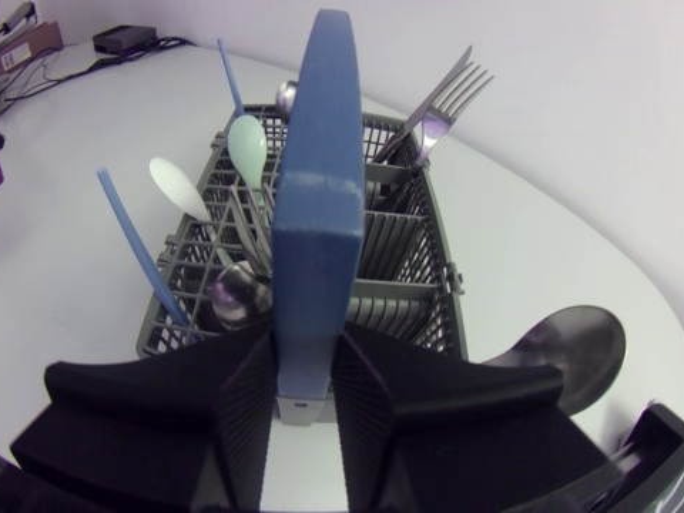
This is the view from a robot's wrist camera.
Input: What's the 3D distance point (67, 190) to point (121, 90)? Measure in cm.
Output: About 31.1 cm.
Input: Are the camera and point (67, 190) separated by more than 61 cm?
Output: nope
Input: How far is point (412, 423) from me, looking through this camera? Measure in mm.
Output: 42 mm from the camera.
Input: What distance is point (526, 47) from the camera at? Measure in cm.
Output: It's about 34.3 cm away.
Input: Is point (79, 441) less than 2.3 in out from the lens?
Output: yep
